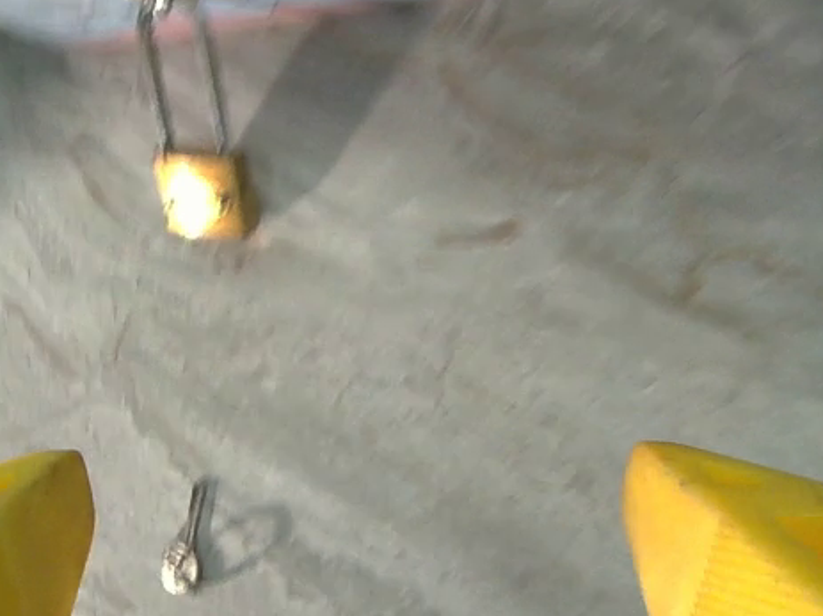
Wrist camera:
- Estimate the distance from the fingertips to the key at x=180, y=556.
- About 15.2 cm.
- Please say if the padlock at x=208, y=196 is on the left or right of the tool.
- Left.
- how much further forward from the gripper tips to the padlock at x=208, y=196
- About 11.9 cm.
